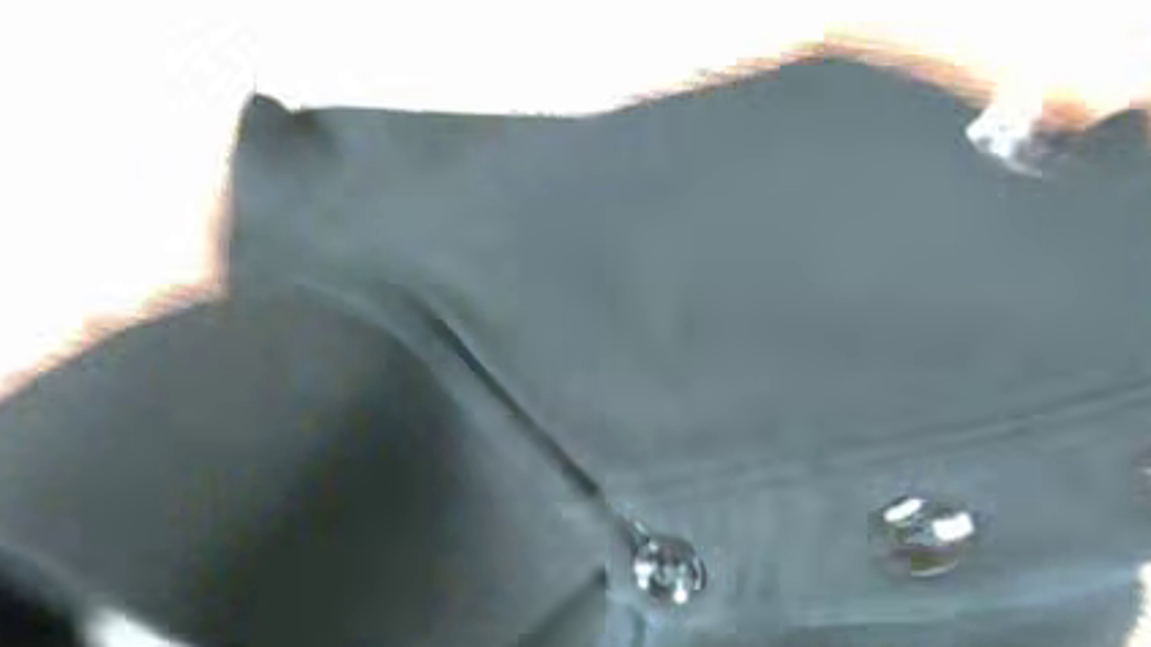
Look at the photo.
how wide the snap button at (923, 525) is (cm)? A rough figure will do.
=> About 2 cm.
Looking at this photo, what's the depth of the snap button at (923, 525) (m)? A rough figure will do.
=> It's roughly 0.17 m from the lens.
